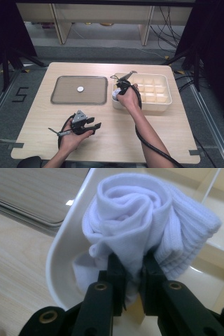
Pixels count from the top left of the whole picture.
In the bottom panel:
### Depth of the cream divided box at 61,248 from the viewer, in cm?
8.7 cm.

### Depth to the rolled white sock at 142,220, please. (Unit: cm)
7.5 cm.

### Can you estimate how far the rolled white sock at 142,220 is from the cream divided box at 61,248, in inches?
1.9 in.

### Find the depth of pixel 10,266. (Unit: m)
0.172 m.

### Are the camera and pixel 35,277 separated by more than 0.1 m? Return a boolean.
True

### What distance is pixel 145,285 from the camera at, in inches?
2.9 in.

